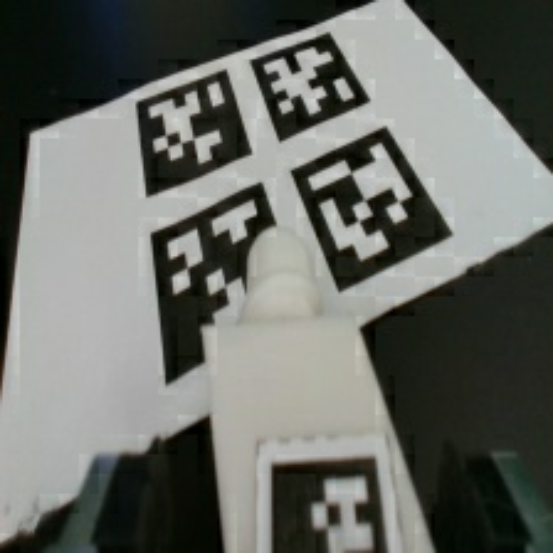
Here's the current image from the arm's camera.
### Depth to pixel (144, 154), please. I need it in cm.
18.3

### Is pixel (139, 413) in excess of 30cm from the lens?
No

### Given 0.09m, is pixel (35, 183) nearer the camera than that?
No

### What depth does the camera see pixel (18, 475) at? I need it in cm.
11.5

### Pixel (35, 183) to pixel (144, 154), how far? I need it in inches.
1.9

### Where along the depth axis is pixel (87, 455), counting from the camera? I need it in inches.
4.6

